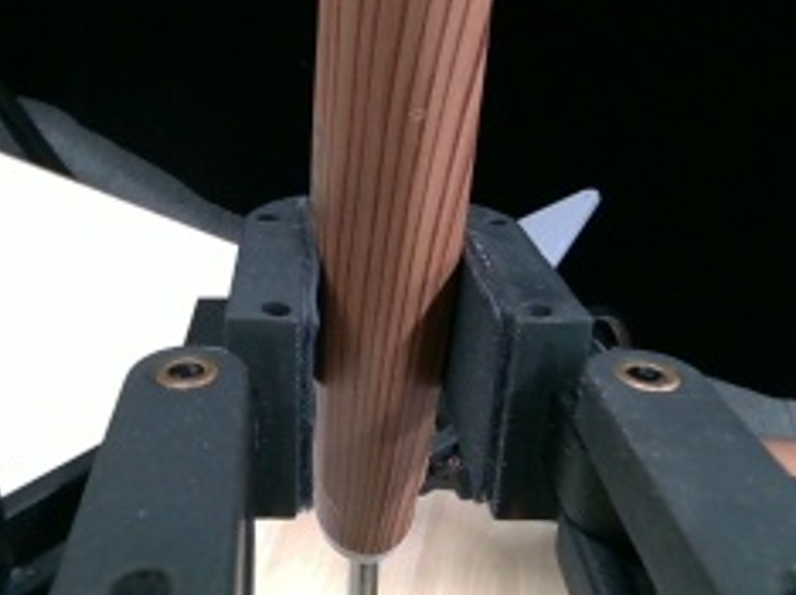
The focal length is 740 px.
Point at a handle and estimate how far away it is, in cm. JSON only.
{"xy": [403, 198], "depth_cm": 8.9}
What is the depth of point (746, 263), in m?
1.30
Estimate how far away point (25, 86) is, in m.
1.63
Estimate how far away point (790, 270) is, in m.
1.28
